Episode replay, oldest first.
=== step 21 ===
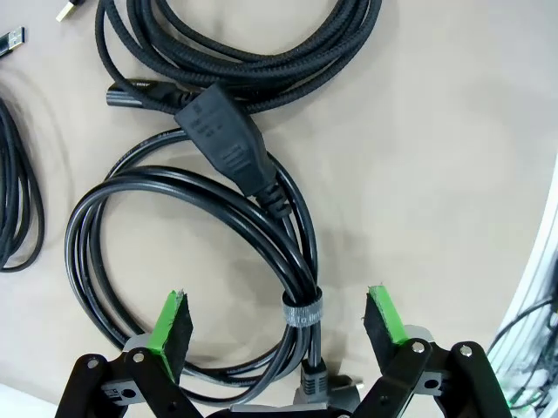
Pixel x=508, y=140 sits 14.3 cm from the camera.
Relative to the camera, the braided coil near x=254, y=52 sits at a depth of 13.4 cm.
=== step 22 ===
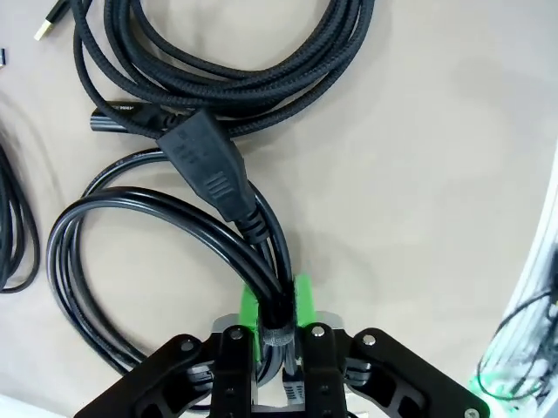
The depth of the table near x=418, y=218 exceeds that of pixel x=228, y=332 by 5.0 cm.
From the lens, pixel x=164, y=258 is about 16.3 cm away.
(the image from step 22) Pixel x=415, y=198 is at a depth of 15.2 cm.
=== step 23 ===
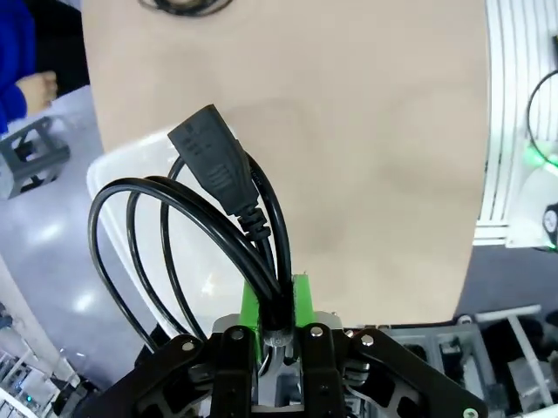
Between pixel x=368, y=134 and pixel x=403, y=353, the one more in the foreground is pixel x=403, y=353.
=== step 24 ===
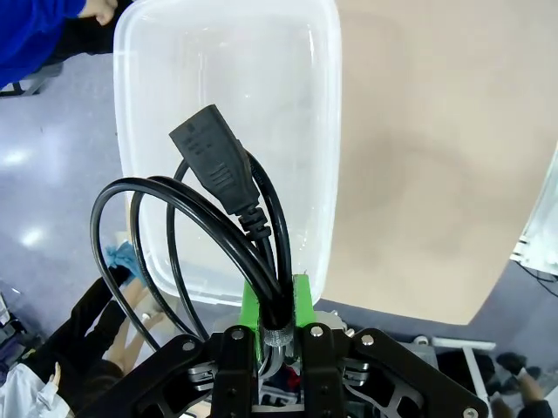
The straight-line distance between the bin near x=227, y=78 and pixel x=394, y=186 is 24.4 cm.
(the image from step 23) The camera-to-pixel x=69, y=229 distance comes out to 185.7 cm.
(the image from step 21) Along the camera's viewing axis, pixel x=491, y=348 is 36.7 cm out.
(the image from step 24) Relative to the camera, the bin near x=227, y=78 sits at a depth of 34.6 cm.
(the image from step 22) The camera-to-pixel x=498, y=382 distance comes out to 39.3 cm.
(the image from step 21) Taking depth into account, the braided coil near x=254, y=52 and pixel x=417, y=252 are 13.5 cm apart.
